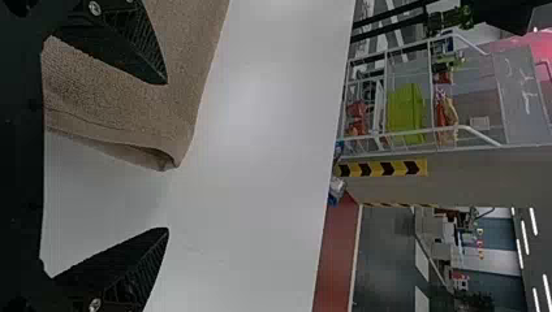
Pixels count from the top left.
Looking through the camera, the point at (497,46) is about 2.43 m away.
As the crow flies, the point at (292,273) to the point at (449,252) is 8.32 m.
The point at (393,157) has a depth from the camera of 2.33 m.
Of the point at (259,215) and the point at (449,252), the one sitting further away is the point at (449,252).
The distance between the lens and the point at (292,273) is 0.48 m.
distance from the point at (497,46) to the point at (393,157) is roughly 1.36 m
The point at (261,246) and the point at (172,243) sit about 0.15 m from each other.
